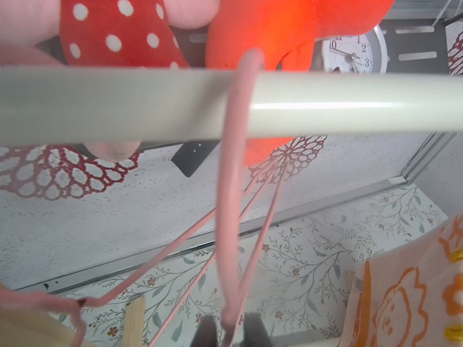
Operator question: how far should I jog the arm left/right and up/down to center on the hanging towel at pixel (398, 332), in cm? Return JSON. Use signs: + is right and up. -> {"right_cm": 22, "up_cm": -23}
Would the gripper still be short of the hanging towel at pixel (398, 332) after advancing 20 centimeters in the direction it points? Return JSON. -> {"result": false}
